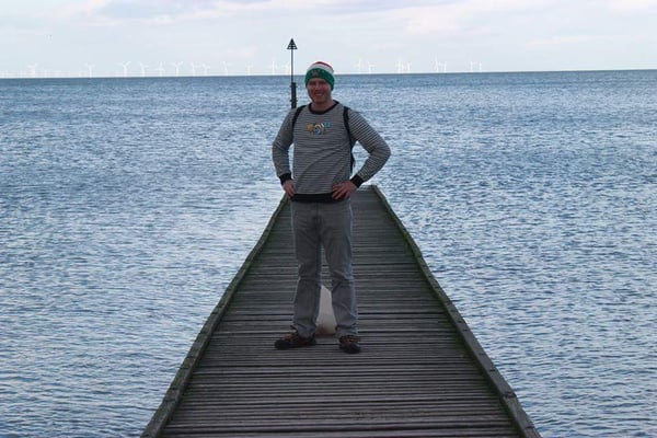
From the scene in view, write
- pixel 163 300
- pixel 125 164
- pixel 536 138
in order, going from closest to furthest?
pixel 163 300 < pixel 125 164 < pixel 536 138

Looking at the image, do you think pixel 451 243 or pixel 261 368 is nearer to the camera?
pixel 261 368

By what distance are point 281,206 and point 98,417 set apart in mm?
10841

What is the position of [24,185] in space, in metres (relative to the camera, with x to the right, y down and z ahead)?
(-11.65, -1.28, 40.78)

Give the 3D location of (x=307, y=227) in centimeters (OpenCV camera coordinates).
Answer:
(-17, 7, 869)

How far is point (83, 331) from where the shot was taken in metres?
16.8

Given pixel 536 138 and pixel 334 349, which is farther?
pixel 536 138

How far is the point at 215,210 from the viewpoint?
31500 millimetres

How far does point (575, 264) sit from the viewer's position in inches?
878

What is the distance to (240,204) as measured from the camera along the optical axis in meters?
32.8

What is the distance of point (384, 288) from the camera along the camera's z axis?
12.8 meters

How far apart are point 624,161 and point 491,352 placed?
3788cm

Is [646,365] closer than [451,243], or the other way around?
[646,365]

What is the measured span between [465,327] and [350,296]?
1.50 m

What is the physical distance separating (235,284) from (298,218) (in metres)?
4.04

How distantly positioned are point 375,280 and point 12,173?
35588 millimetres

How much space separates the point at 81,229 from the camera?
28.4 metres

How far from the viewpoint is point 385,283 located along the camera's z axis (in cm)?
1324

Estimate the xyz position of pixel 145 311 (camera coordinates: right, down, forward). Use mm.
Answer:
(-3130, 1579, 18156)

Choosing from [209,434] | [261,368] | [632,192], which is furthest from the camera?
[632,192]

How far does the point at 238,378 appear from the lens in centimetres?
846

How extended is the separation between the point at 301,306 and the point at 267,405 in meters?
1.49

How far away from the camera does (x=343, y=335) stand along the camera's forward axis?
9.03 metres
